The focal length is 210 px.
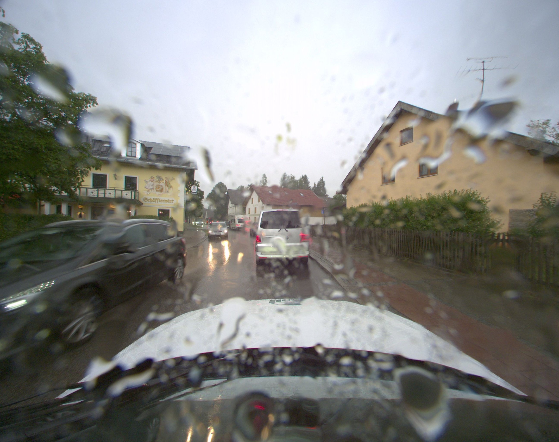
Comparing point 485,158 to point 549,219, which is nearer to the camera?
point 549,219

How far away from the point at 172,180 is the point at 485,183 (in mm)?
23429

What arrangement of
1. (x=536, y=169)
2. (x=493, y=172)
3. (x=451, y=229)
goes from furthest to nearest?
1. (x=493, y=172)
2. (x=536, y=169)
3. (x=451, y=229)

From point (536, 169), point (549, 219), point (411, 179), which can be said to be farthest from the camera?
point (411, 179)

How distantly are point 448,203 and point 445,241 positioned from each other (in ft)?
3.35

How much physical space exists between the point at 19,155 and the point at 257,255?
792 cm

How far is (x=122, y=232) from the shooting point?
556 centimetres

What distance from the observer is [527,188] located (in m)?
8.21

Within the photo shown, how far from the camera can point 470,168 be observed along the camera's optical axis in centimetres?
988

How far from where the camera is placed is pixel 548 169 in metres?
8.05

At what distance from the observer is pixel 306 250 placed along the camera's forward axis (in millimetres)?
6763

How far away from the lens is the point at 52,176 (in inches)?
297

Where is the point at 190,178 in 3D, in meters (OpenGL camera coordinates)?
(-13.82, 6.13, -31.23)

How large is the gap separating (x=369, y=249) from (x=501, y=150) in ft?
22.5

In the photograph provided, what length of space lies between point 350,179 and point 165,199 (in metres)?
17.5

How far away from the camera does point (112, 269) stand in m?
3.13

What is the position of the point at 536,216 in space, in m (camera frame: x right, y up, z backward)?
(7.54, 0.10, -6.23)

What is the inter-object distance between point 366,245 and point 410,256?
2820 millimetres

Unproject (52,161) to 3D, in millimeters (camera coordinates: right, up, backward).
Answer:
(-8294, 2045, -7495)

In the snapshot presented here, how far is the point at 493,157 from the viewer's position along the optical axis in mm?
9120

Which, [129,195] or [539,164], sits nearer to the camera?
[539,164]

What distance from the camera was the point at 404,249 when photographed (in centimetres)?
741

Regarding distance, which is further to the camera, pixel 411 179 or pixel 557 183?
pixel 411 179
